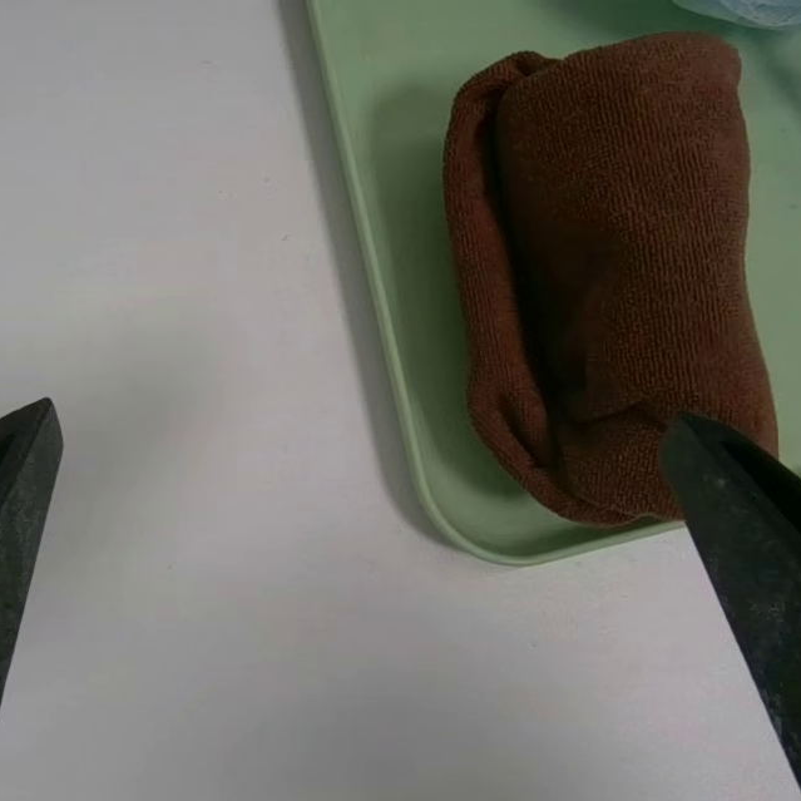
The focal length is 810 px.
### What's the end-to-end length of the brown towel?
Around 12.2 centimeters

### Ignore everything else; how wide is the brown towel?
Around 7.2 centimeters

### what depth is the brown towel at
Around 20.3 centimeters

